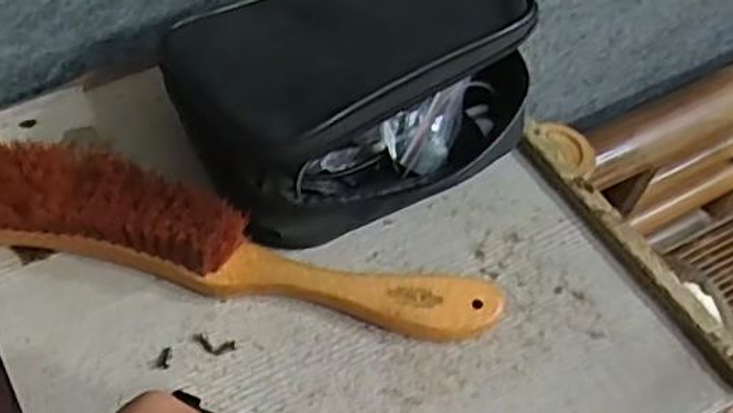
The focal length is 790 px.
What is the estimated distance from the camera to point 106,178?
345 mm

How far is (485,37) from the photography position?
34.5 centimetres

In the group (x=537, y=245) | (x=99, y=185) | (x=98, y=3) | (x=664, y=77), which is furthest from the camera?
(x=664, y=77)

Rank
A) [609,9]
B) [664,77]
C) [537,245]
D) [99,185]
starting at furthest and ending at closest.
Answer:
[664,77] → [609,9] → [537,245] → [99,185]

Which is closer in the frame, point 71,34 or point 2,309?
point 2,309

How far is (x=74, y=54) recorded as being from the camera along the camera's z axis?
452mm

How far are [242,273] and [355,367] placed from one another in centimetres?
6.4

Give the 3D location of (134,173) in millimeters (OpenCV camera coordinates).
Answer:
(-104, -15, 350)

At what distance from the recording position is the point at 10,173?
13.56 inches

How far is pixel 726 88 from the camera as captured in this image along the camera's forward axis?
0.831 meters

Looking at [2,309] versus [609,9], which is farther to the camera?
[609,9]

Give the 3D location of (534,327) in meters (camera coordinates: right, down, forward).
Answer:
(0.075, 0.054, 0.364)

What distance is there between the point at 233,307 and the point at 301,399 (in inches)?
2.07

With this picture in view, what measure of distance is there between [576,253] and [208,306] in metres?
0.177

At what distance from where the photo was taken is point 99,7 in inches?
17.25

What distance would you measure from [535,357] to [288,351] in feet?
0.355

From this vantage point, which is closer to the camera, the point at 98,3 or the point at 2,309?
the point at 2,309

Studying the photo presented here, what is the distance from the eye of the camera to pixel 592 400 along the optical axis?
1.134 ft

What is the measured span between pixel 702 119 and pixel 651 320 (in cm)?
51.3

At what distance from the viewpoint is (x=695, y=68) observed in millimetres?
957

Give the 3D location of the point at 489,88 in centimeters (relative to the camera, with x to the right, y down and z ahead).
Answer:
(6.1, -5.9, 40.0)

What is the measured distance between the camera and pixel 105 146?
40.2 cm

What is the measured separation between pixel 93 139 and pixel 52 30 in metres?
0.077
